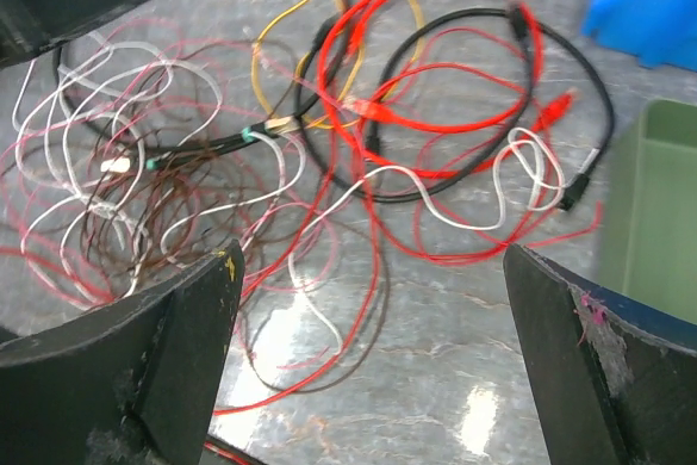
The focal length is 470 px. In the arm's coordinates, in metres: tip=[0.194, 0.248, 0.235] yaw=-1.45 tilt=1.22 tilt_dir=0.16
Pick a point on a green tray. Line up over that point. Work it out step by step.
Green tray: at (682, 245)
Spot straight below the gripper: (405, 320)
Gap right in the picture ≈ 0.215 m
Gap up in the picture ≈ 0.052 m
Picture right, in the arm's axes = (cos(yaw), sin(yaw)) = (cos(-1.45), sin(-1.45)) = (0.121, -0.993)
Picture up, in the arm's axes = (-sin(yaw), cos(yaw)) = (0.993, 0.121)
Move = gap right × picture right + gap up × picture up = 0.215 × (0.121, -0.993) + 0.052 × (0.993, 0.121) = (0.078, -0.207) m
New position = tip + move = (0.194, 0.248) + (0.078, -0.207) = (0.272, 0.041) m
Distance to move = √(0.078² + (-0.207)²) = 0.221 m
Lined up before the move (within 0.02 m)? 0.221 ≥ 0.02, so no
